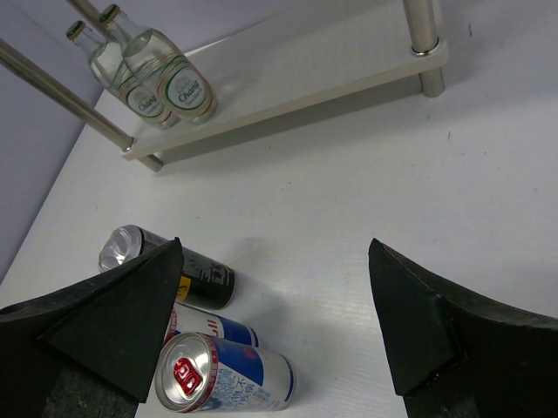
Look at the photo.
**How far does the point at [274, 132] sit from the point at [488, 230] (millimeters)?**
310

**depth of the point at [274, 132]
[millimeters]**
504

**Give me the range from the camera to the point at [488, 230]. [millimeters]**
307

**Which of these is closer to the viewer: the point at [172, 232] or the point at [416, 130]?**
point at [416, 130]

